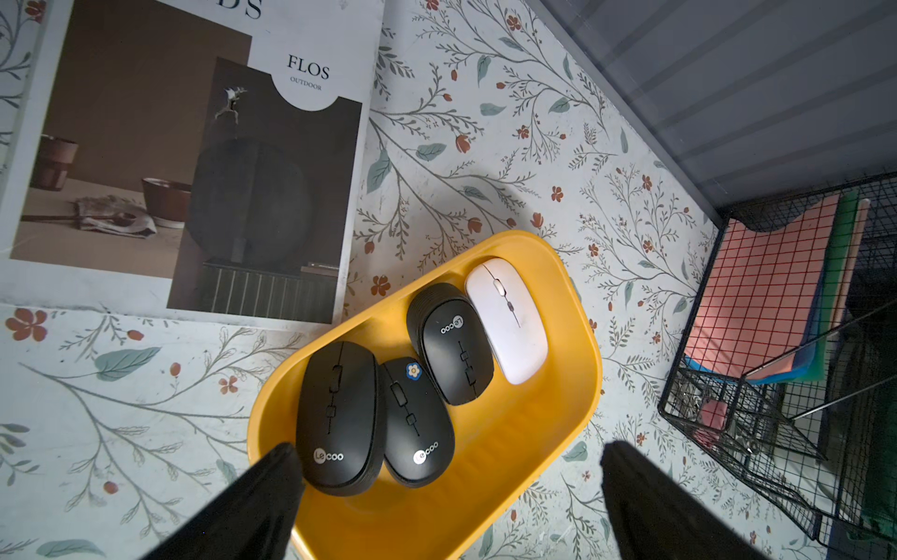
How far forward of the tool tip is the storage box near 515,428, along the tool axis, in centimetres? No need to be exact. about 13 centimetres
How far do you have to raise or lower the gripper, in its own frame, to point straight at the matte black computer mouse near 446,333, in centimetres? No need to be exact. down: 6 centimetres
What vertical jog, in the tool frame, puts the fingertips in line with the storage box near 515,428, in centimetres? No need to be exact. down: 15 centimetres
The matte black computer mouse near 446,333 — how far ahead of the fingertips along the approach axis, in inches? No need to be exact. about 6 inches
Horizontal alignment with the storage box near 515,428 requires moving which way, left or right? right
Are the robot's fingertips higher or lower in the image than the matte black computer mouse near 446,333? lower
